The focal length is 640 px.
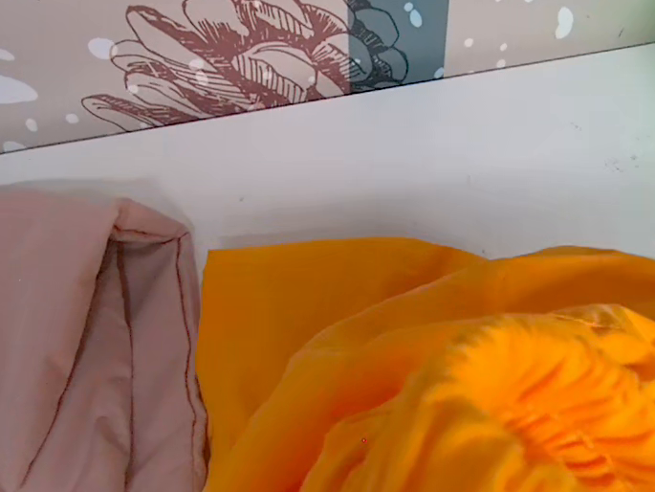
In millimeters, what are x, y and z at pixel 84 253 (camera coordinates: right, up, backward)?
(-154, -5, -427)

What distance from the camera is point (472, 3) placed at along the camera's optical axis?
1.798ft

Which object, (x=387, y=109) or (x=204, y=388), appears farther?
(x=387, y=109)

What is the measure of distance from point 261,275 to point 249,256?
18 millimetres

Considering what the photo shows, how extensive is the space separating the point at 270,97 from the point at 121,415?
0.285m

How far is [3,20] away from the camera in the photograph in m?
0.476

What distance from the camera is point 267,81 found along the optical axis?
1.841 ft

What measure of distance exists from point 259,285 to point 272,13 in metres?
0.205

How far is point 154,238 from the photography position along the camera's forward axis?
0.472m

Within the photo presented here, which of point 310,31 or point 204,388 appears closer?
point 204,388

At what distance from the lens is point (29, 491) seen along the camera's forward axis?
37.7cm

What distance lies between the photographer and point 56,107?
0.535 m

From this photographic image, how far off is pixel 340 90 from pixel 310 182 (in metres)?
0.107

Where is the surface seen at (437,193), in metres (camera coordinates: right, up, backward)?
(0.088, 0.038, -0.509)

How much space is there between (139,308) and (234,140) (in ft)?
0.520

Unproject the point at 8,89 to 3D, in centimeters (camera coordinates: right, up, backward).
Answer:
(-23.9, 10.9, -51.4)

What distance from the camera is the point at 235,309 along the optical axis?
43.5cm

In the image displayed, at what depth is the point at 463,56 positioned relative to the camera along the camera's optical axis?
0.585 metres

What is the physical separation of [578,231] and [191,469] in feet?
1.060

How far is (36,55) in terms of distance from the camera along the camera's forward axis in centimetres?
50.1

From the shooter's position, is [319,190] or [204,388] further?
[319,190]
